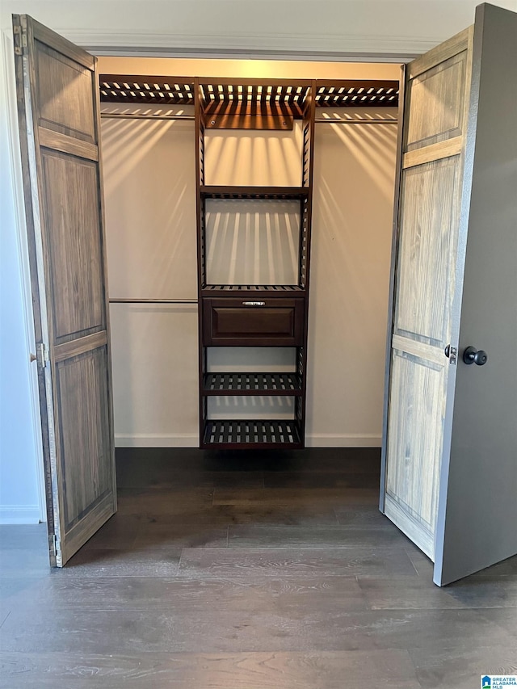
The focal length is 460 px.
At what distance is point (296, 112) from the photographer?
9.41 feet

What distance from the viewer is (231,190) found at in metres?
2.67

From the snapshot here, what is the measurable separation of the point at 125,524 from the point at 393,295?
5.86 feet

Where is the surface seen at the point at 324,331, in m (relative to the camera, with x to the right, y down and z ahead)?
(0.46, -0.09, 3.25)

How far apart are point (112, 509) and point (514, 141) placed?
248 cm

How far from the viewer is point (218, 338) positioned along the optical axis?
110 inches

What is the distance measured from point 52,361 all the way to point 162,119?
1831 millimetres

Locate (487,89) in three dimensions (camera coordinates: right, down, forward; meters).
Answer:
(0.82, -0.91, 1.65)

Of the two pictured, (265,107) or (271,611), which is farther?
(265,107)

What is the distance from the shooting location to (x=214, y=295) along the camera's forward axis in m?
2.74

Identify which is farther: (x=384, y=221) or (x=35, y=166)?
(x=384, y=221)

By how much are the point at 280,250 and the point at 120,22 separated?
1.52 metres

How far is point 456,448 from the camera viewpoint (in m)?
1.85

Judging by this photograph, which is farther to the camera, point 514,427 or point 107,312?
point 107,312

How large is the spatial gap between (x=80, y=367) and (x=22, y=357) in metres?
0.37

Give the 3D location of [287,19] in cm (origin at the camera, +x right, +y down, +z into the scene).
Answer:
(13, -145, 206)

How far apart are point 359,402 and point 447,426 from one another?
1.51 meters

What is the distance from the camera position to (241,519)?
7.93 feet

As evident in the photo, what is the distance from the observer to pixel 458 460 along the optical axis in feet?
6.11

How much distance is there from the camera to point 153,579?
196 centimetres

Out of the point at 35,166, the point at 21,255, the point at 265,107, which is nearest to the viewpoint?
the point at 35,166

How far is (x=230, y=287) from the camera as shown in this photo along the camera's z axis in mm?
2938

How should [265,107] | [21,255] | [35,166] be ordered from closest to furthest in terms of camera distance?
[35,166], [21,255], [265,107]
